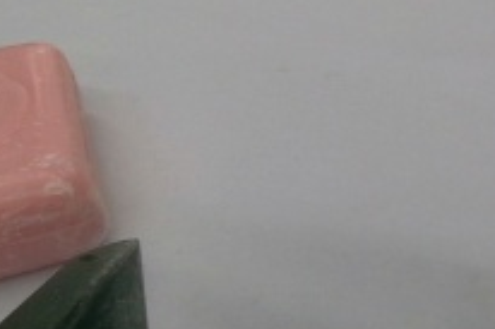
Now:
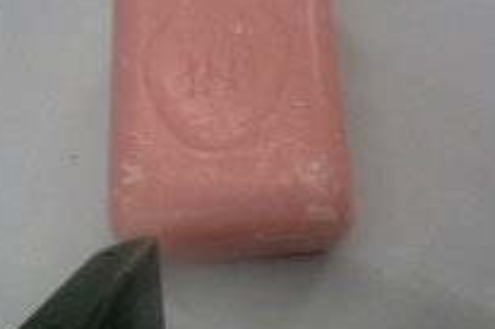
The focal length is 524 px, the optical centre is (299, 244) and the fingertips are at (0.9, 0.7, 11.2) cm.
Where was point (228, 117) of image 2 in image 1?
out of view
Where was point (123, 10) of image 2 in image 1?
out of view
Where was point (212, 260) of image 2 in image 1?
out of view
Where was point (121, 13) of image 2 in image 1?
out of view
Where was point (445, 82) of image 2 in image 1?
[184, 137]
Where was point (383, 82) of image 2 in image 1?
[133, 143]
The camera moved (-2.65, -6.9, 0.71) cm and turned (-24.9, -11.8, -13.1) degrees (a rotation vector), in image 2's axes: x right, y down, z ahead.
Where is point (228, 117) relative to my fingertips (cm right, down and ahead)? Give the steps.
In image 1: out of view, so can't triangulate
Depth ≈ 11.0 cm
Right of the camera = (x - centre x) * depth / focal length = (228 - 299) * 11.0 / 524 = -1.5 cm
Down from the camera = (y - centre y) * depth / focal length = (117 - 244) * 11.0 / 524 = -2.7 cm
From the fingertips = (right, down, depth) - fingertips = (-1.5, -2.7, 11.0) - (0.9, 0.7, 11.2) = (-2.4, -3.4, -0.2) cm
Between the fingers? no
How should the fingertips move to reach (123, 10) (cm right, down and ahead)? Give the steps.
In image 1: out of view, so can't triangulate
Depth ≈ 12.0 cm
Right of the camera = (x - centre x) * depth / focal length = (123 - 299) * 12.0 / 524 = -4.0 cm
Down from the camera = (y - centre y) * depth / focal length = (10 - 244) * 12.0 / 524 = -5.4 cm
From the fingertips = (right, down, depth) - fingertips = (-4.0, -5.4, 12.0) - (0.9, 0.7, 11.2) = (-4.9, -6.1, 0.8) cm
Between the fingers? no
